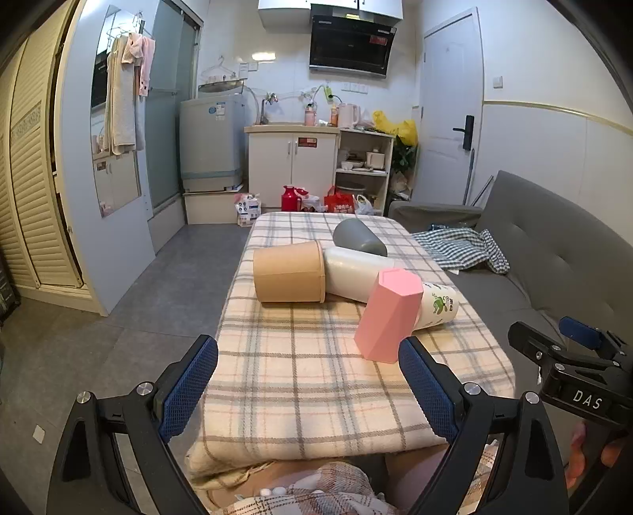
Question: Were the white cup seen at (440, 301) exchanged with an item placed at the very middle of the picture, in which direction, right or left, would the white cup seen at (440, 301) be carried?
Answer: left

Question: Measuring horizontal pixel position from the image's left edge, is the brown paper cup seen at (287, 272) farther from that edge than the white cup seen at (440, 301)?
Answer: no

